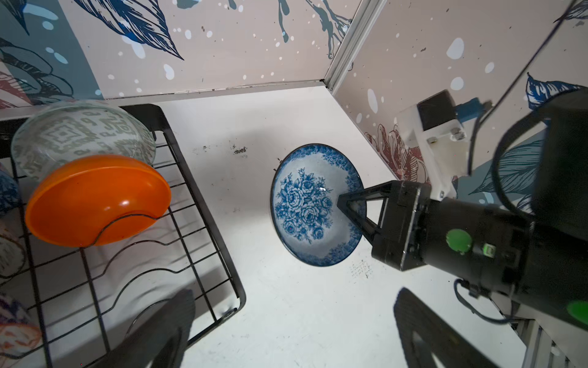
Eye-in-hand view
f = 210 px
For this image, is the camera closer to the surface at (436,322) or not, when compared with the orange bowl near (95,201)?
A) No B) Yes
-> B
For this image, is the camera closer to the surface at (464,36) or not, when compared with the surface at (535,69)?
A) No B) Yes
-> A
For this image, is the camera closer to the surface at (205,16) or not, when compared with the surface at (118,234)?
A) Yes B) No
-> B
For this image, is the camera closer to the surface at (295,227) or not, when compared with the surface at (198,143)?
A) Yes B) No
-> A
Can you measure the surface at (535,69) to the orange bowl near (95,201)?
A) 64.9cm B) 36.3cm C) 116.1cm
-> A
